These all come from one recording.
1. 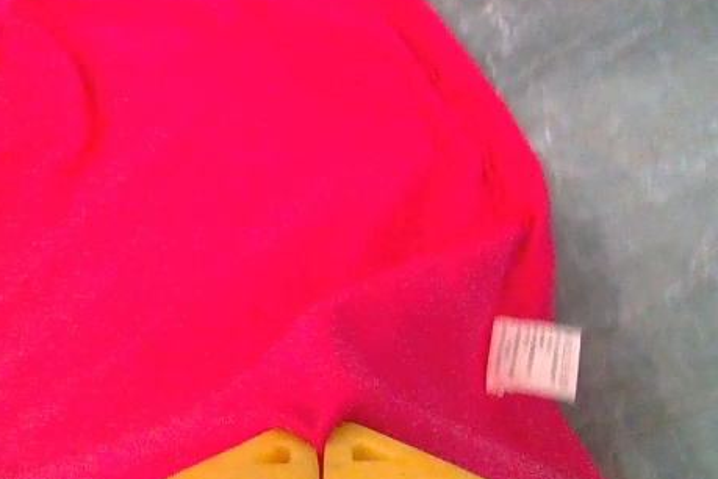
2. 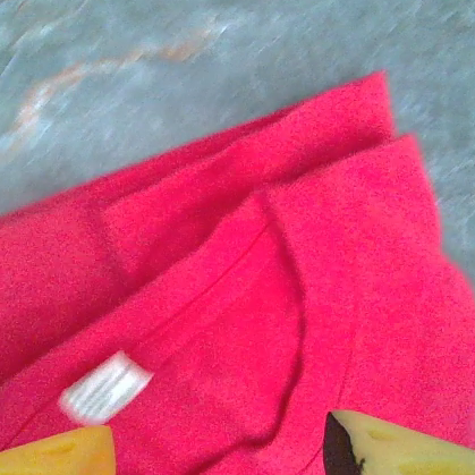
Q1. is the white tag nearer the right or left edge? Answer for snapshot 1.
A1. right

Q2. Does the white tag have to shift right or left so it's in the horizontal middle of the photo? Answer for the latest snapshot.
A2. right

